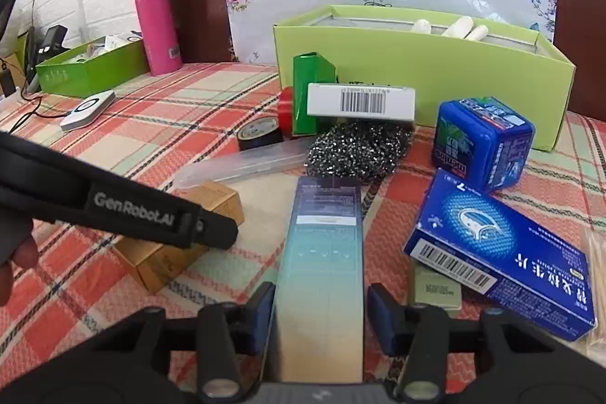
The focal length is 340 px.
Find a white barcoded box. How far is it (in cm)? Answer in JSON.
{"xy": [379, 102], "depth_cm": 19.3}
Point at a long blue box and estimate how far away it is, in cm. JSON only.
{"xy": [466, 235], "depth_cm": 14.4}
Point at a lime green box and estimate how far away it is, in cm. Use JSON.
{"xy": [371, 46], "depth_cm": 27.2}
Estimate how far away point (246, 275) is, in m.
0.182
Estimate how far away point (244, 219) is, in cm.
22.0
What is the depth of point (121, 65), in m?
0.508
